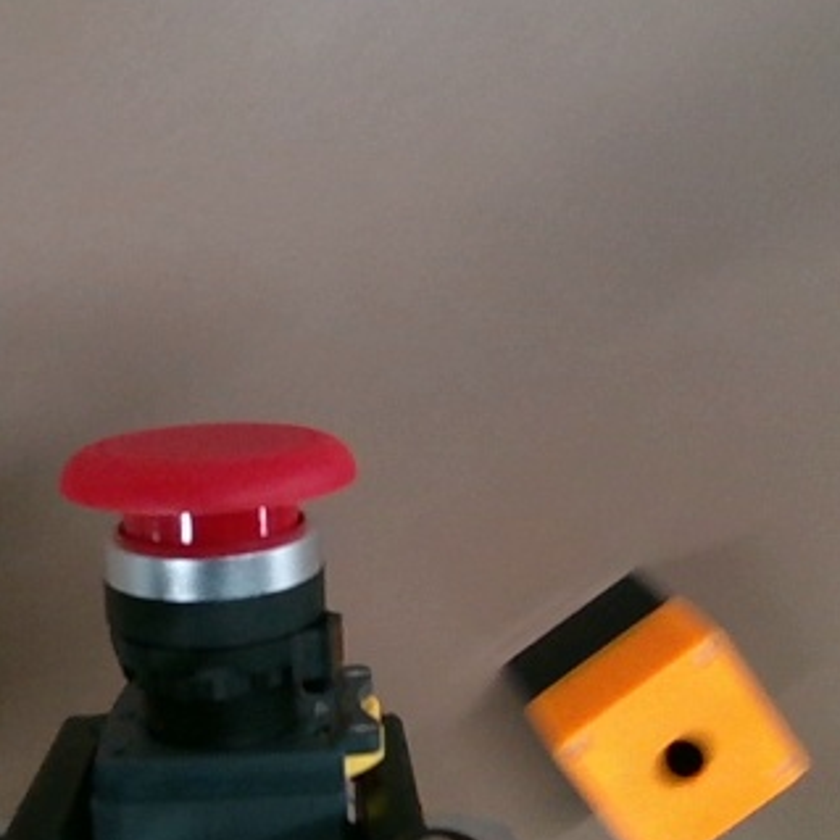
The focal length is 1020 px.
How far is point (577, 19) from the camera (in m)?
0.377
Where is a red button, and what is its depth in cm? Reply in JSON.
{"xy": [201, 485], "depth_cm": 12.5}
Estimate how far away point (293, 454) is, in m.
0.134
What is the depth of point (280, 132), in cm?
37.3
